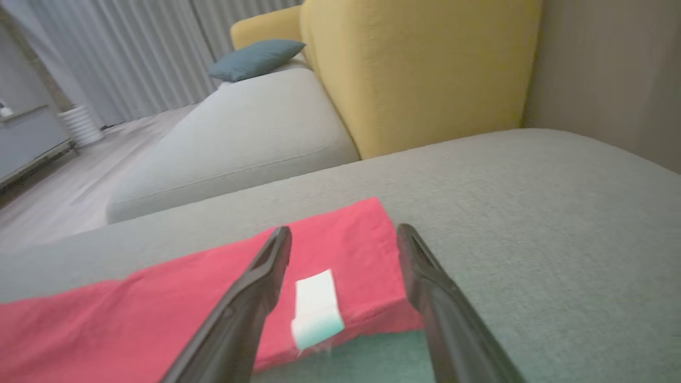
To reach the tag seen at (x=317, y=303), which way would the garment seen at (x=133, y=319) need to slide across the image, right or left?
=> Right
Is the tag seen at (x=317, y=303) wider than 5 cm in width?
=> No
